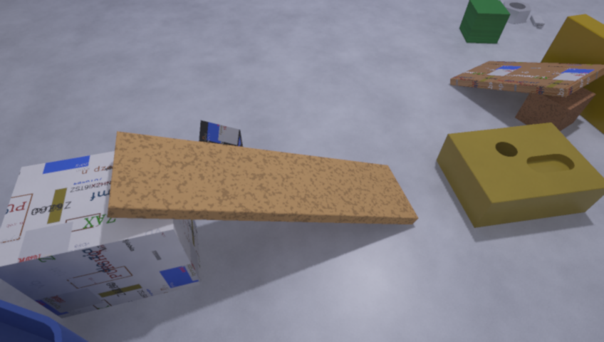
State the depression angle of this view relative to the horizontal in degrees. about 49 deg
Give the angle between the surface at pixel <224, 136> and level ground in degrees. about 59 deg
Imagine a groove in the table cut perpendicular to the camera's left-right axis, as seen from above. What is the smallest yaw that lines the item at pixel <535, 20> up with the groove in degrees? about 11 deg
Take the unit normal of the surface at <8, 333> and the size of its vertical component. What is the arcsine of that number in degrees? about 90 deg
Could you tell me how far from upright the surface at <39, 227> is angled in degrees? about 90 deg
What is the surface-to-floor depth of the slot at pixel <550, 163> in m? about 0.007 m
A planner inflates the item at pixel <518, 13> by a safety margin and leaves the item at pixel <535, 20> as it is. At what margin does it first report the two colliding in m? about 0.009 m
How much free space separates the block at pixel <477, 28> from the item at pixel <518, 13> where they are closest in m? about 0.046 m
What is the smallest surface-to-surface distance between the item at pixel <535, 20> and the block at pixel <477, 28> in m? about 0.078 m
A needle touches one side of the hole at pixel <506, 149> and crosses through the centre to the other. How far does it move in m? about 0.020 m
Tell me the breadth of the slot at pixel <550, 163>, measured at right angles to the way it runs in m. about 0.020 m
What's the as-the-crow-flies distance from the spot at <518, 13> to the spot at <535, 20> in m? about 0.033 m
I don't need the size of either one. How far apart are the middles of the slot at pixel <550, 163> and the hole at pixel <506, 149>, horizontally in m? about 0.037 m
